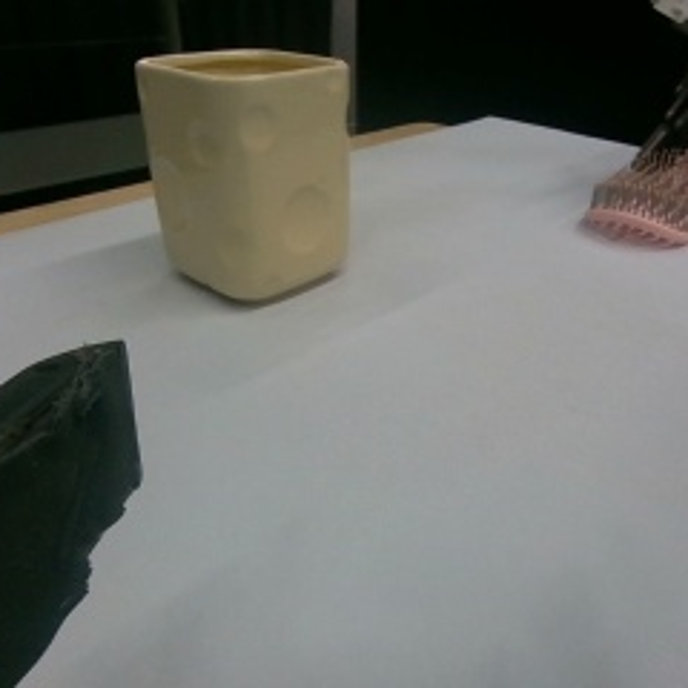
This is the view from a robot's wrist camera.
- Would you mind estimating how wide the cream square cup at [242, 107] is?
- Approximately 0.096 m
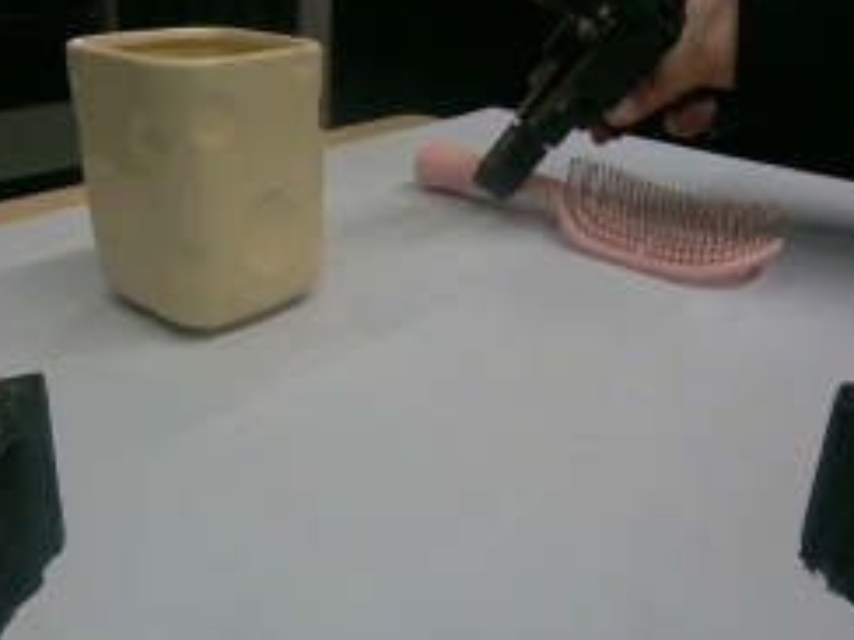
- Would you mind estimating how wide the cup at [194, 96] is?
- Approximately 0.097 m
